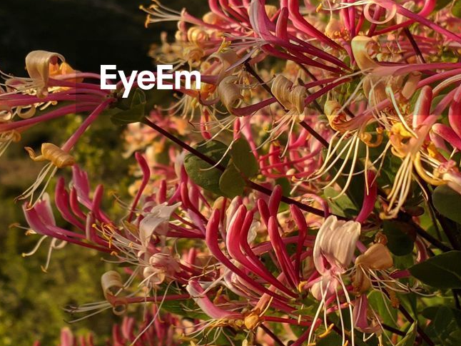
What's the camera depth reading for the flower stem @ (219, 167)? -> 36.1 centimeters
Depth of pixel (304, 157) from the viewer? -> 40.1 centimeters
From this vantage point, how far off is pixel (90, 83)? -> 34.5 centimeters
